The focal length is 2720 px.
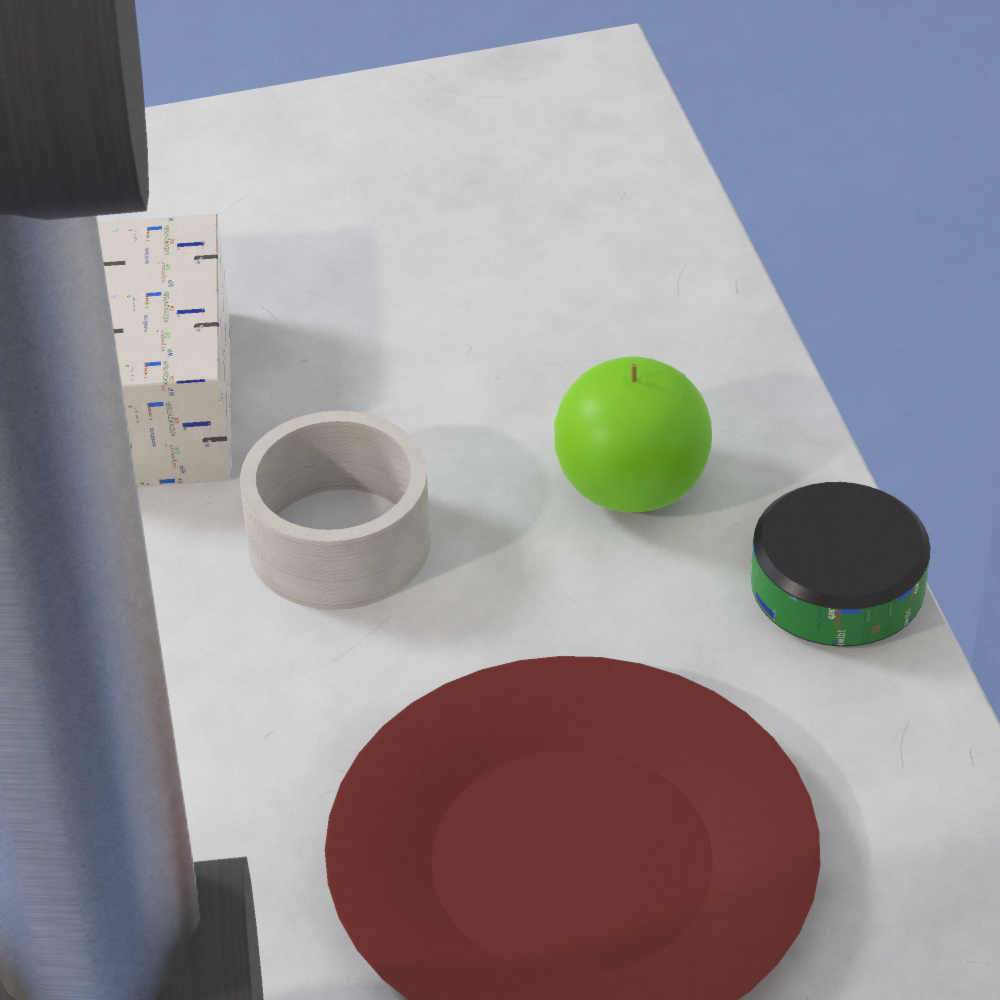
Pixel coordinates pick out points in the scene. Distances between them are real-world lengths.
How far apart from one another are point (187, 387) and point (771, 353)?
1.049 ft

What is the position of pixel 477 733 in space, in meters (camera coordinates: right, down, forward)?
(-0.010, 0.108, 1.258)

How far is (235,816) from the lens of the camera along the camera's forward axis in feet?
4.066

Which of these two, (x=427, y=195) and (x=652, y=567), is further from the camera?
(x=427, y=195)

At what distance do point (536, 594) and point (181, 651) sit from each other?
0.574 ft

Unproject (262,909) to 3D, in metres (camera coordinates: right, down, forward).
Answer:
(-0.105, 0.181, 1.202)

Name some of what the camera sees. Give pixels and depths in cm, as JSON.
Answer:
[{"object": "can", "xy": [840, 563], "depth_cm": 129.6}, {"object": "plate", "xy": [572, 839], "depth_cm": 122.1}]

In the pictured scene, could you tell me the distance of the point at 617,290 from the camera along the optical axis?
1494mm

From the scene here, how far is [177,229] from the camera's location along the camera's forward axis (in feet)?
4.689

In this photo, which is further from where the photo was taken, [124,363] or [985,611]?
[985,611]

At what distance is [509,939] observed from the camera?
1183mm

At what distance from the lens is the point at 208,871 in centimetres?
102.5

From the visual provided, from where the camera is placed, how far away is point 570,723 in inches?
49.74

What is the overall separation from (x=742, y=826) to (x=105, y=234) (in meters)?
0.475

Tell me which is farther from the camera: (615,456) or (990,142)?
(990,142)

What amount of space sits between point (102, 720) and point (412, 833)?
34.5cm

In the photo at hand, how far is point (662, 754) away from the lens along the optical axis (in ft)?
4.104

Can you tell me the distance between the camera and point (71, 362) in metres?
0.815
